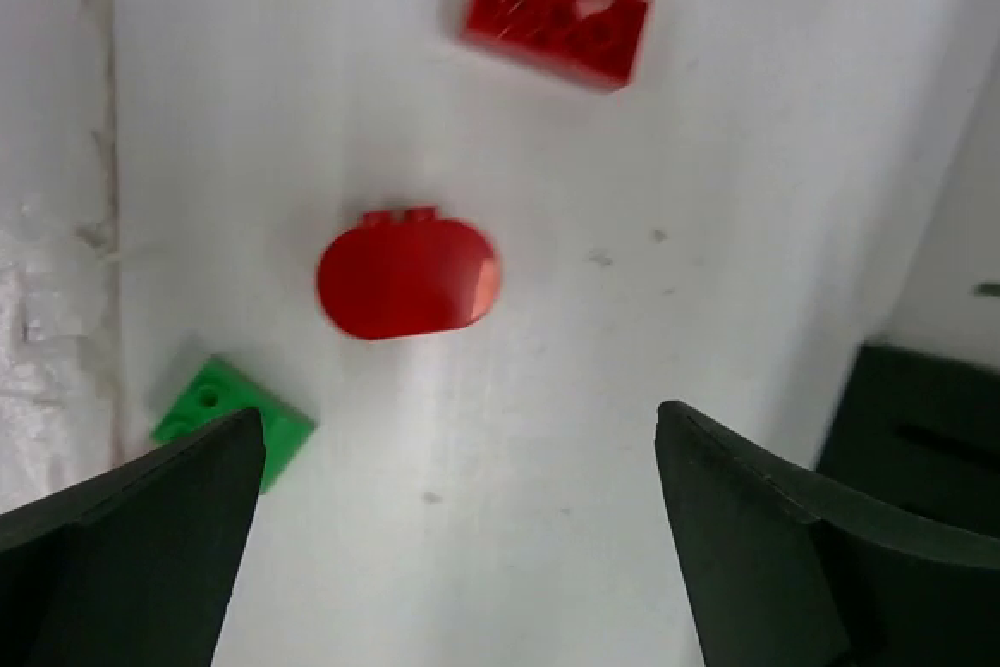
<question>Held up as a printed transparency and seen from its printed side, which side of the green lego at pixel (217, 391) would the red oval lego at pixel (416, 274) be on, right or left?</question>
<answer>right</answer>
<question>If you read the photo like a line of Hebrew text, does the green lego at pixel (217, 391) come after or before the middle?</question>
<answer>after</answer>
